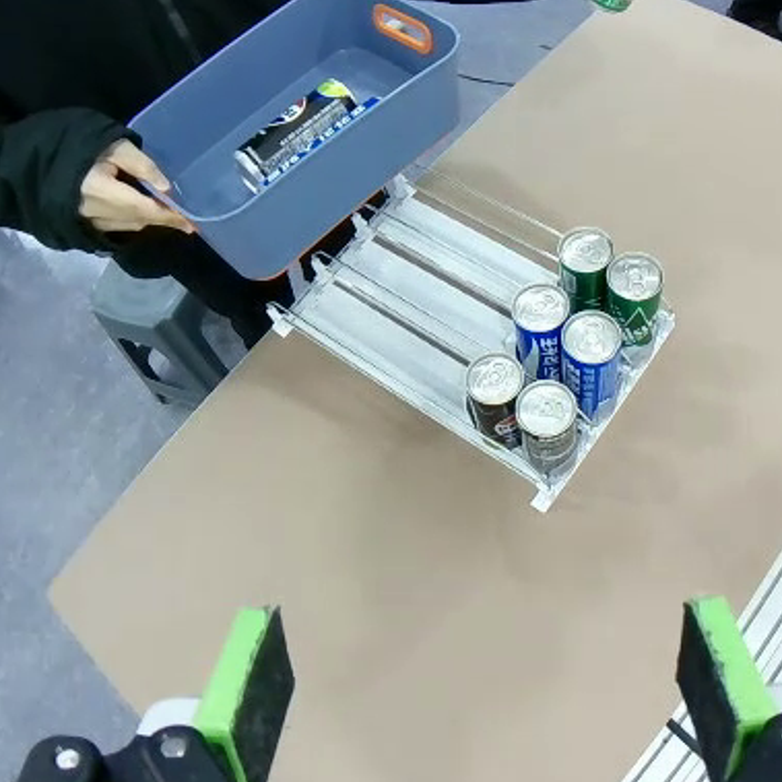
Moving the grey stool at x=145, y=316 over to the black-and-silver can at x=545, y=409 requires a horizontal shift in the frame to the right.
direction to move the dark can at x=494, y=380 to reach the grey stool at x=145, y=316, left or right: left
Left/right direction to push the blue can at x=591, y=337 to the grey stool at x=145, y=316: left.
